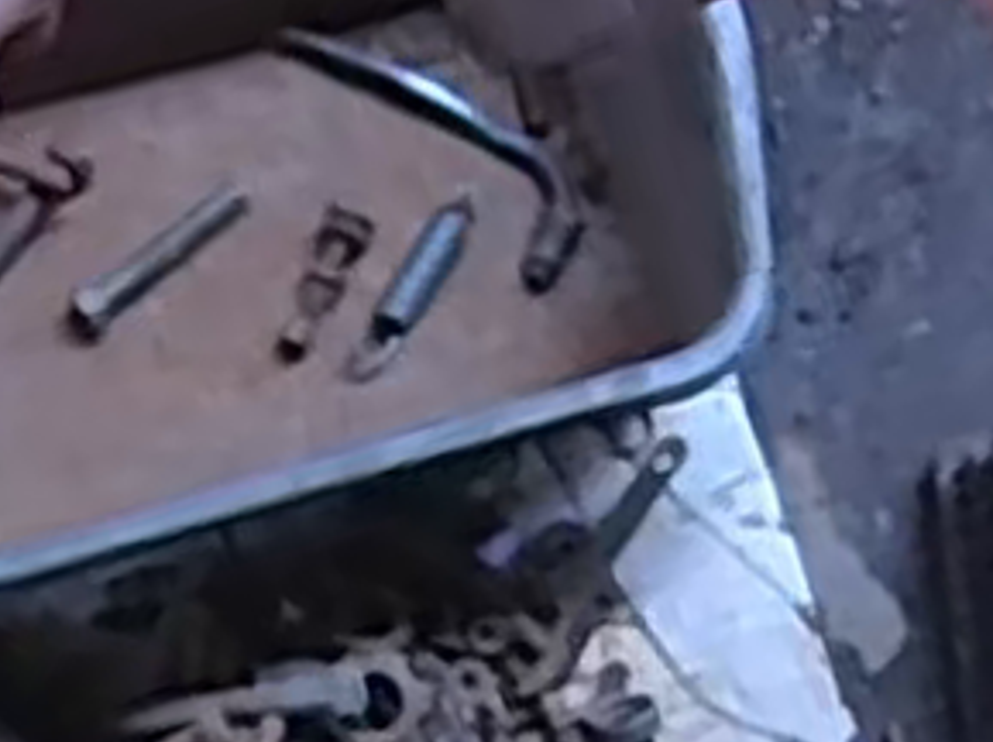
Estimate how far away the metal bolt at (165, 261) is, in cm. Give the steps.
Edges: (71, 334), (240, 190)
Real size ≈ 8.6 cm
Size in pixels = √((240 − 71)² + (334 − 190)²) = 222 px
Focal length ≈ 2410 px
Distance = focal length × real size ÷ size in pixels = 2410 × 8.6 ÷ 222 = 93.4 cm
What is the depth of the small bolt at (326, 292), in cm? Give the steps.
Edges: (356, 211), (277, 361)
Real size ≈ 6.5 cm
Size in pixels = √((356 − 277)² + (361 − 211)²) = 170 px
Distance = focal length × real size ÷ size in pixels = 2410 × 6.5 ÷ 170 = 92.1 cm
